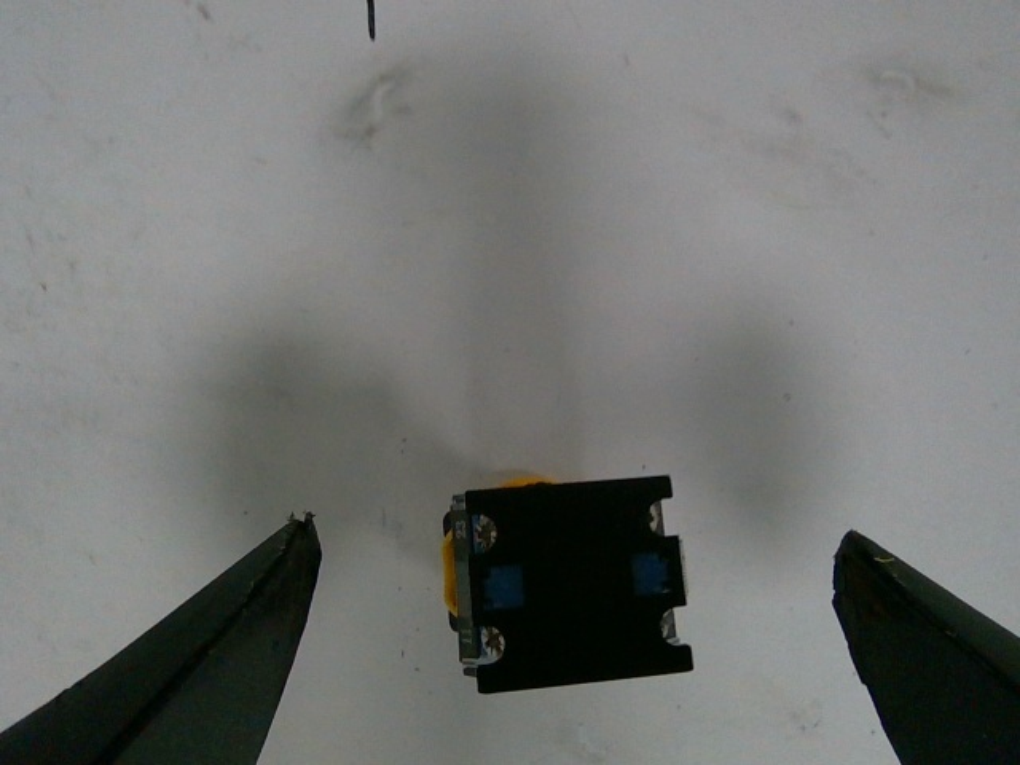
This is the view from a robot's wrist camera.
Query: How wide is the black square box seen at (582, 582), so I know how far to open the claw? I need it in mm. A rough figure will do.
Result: 35
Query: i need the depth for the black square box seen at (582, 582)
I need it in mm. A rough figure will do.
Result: 96
